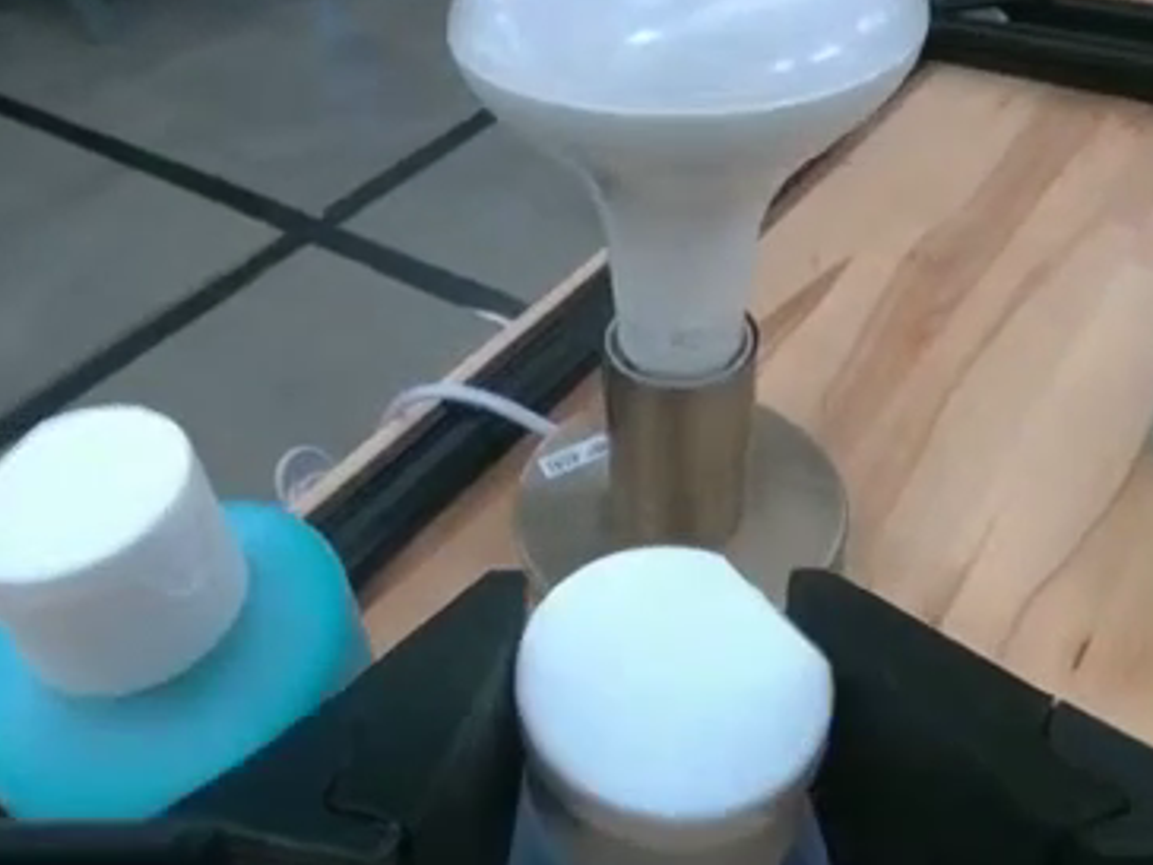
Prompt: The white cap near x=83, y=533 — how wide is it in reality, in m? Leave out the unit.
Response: 0.027

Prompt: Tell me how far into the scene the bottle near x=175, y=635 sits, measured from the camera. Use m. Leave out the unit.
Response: 0.117

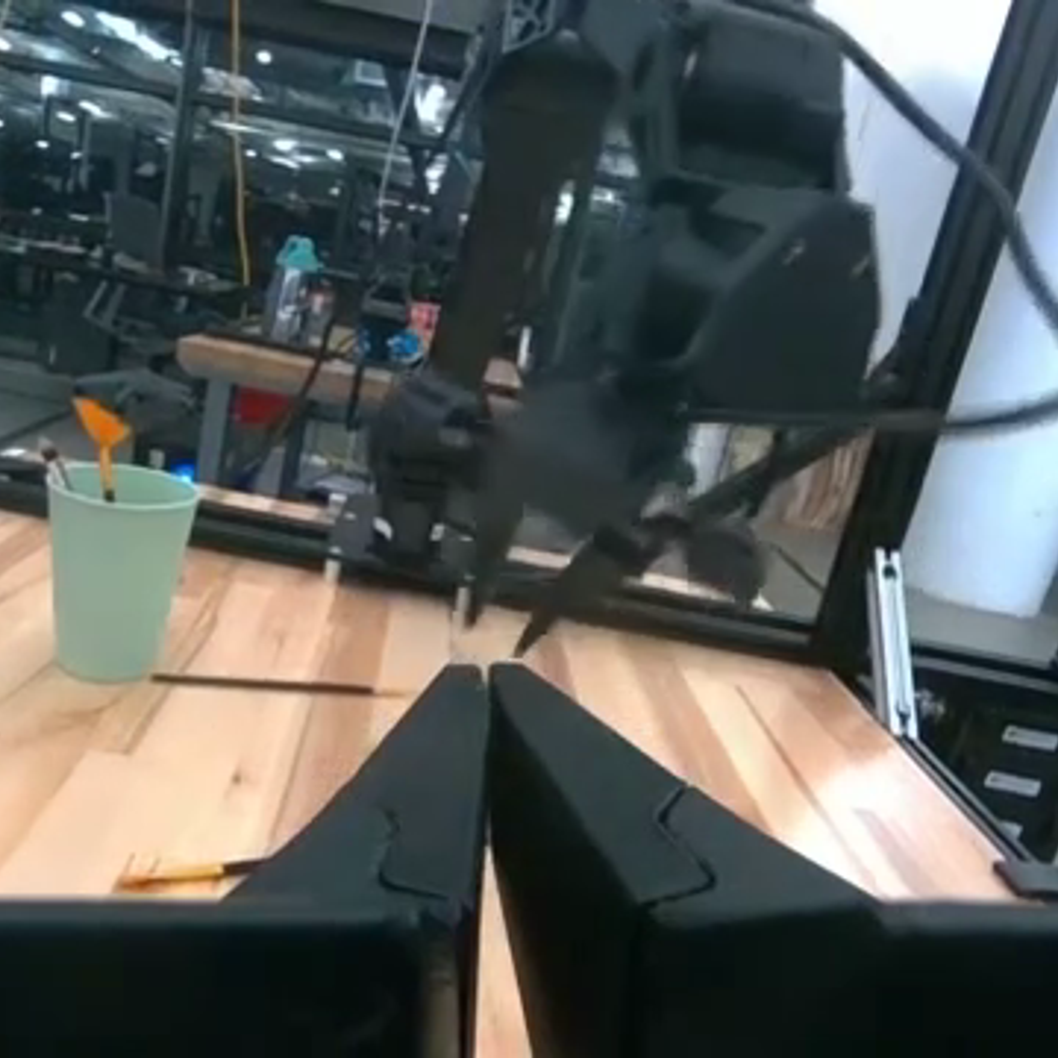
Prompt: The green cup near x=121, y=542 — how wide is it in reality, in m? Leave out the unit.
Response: 0.066

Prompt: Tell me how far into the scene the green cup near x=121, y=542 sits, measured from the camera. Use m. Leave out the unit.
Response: 0.494

